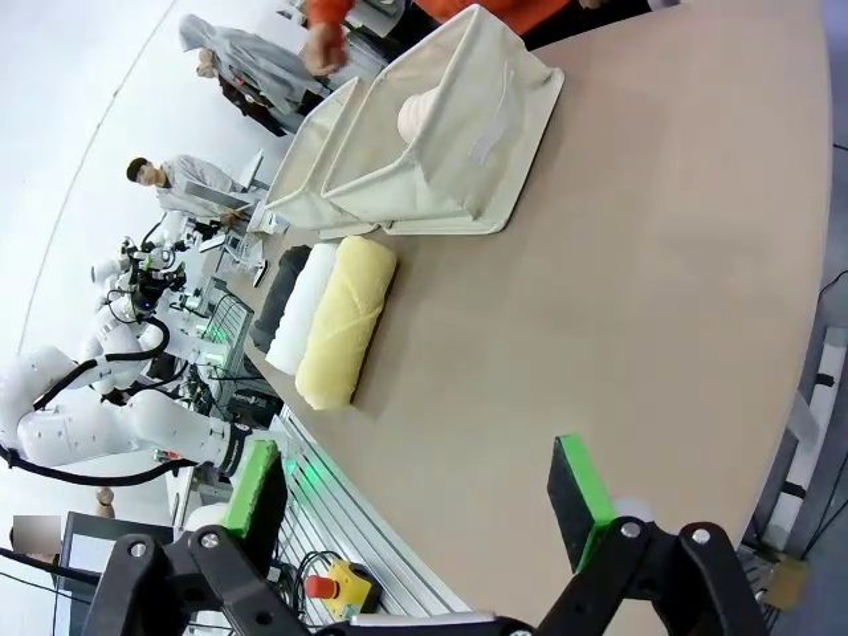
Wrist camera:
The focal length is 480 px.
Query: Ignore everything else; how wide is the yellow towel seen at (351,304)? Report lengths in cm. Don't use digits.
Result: eight centimetres
